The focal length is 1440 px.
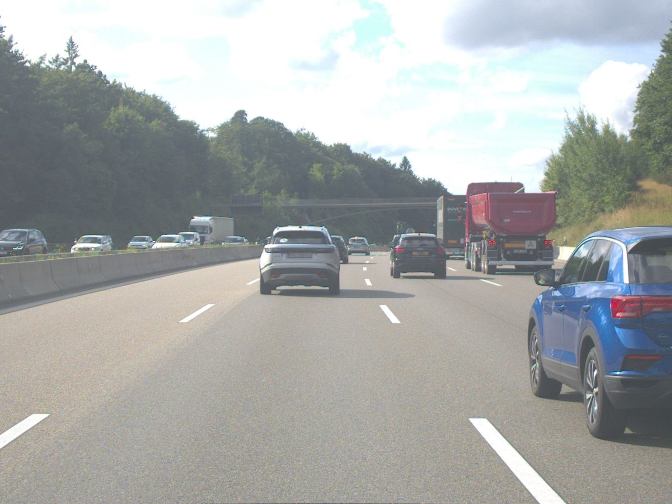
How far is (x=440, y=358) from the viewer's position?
57.0 ft

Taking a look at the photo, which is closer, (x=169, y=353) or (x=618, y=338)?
(x=618, y=338)

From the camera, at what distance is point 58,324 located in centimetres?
2300

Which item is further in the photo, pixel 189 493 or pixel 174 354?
pixel 174 354

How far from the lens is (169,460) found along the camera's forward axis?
956 centimetres

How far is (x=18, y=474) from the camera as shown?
29.5 feet

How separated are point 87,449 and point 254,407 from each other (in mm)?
2630

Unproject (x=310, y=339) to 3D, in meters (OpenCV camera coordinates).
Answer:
(-0.35, 1.21, 20.06)

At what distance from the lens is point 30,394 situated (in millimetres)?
13332

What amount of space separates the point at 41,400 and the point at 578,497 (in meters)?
6.13

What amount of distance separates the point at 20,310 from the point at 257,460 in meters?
17.9

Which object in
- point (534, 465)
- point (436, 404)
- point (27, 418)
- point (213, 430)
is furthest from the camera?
point (436, 404)

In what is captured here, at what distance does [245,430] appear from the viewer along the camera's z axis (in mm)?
11027

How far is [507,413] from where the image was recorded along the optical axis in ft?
40.1

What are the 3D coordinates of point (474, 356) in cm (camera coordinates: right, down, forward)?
(167, 125, 1730)

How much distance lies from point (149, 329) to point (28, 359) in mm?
5287

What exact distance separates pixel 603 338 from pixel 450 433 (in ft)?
4.56

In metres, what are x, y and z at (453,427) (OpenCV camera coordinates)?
(0.92, 1.37, 11.31)

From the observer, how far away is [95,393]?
13444mm

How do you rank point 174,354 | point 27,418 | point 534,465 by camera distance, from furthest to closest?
point 174,354 → point 27,418 → point 534,465

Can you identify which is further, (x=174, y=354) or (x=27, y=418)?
(x=174, y=354)

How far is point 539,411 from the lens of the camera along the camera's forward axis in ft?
39.9

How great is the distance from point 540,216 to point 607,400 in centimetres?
4158
